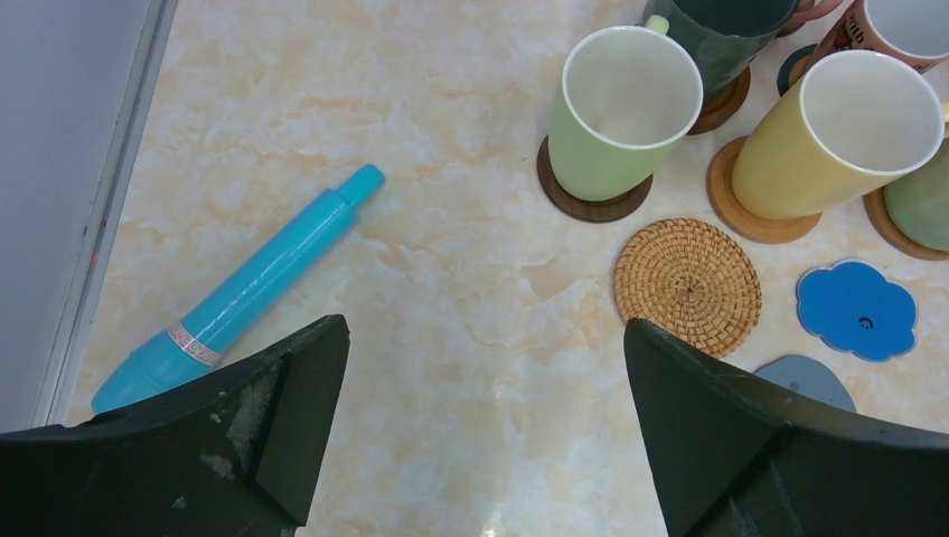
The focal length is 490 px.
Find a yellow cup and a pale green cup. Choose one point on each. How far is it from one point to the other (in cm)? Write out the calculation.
Yellow cup: at (852, 129), depth ≈ 31.2 cm
Pale green cup: at (627, 105), depth ≈ 33.4 cm
Offset across the image ≈ 14.3 cm
Depth offset = 33.4 - 31.2 = 2.2 cm
Distance = √(offset across the image² + depth offset²) = √(14.3² + 2.2²) = 14.5 cm
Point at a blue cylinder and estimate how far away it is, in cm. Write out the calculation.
Location: (179, 355)
Edges: (226, 278), (259, 317)
Span in the image = √((259 - 226)² + (317 - 278)²) = 51 px
Actual span ≈ 3.3 cm
Distance from the camera = focal length · actual span / span in the image = 490 · 3.3 / 51 = 31.7 cm
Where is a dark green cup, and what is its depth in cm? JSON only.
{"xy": [723, 28], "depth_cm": 30.3}
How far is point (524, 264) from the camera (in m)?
0.359
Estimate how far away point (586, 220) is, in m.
0.365
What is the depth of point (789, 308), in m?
0.354
